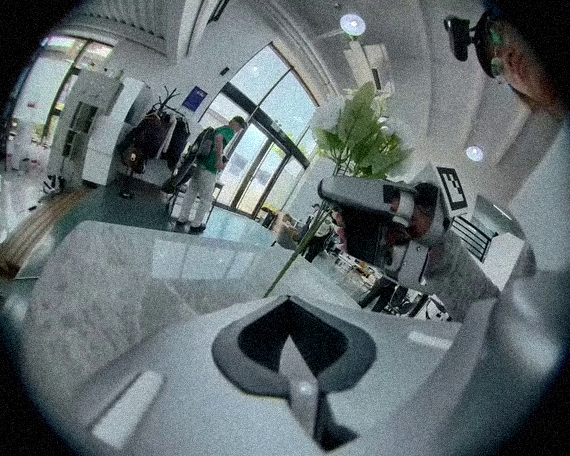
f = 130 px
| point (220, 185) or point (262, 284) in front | point (262, 284) |
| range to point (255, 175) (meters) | 3.58 |
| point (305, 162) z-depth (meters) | 4.37 |
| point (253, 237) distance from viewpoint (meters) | 3.01 |
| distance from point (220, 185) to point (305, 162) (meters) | 3.28 |
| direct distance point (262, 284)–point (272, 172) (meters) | 3.94 |
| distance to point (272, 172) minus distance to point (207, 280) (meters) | 3.53 |
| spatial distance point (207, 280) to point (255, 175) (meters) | 3.72 |
